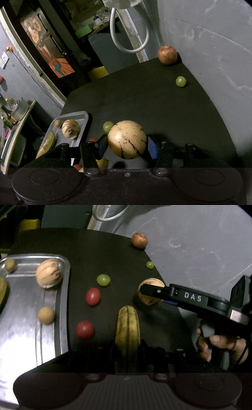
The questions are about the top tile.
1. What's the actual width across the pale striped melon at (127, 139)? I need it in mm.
44
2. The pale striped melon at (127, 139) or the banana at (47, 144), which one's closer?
pale striped melon
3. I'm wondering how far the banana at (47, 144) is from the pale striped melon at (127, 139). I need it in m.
0.308
